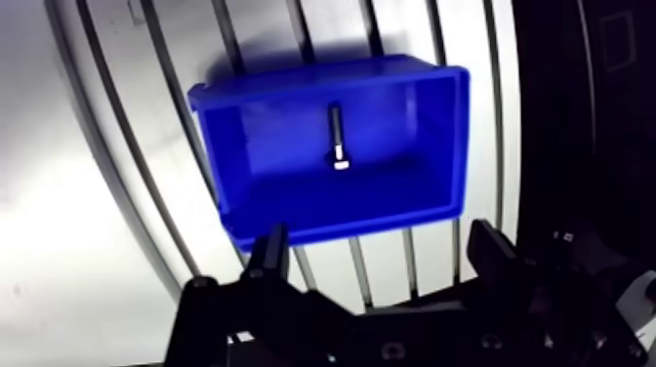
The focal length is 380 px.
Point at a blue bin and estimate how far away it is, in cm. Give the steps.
Location: (399, 96)
Edge pixels: (212, 170), (467, 129)
Size in pixels = √((467 − 212)² + (170 − 129)²) = 258 px
Actual size ≈ 16.9 cm
Depth = focal length × actual size ÷ size in pixels = 380 × 16.9 ÷ 258 = 24.9 cm
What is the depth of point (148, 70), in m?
0.245
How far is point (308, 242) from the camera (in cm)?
24.2
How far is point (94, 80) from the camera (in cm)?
24.2
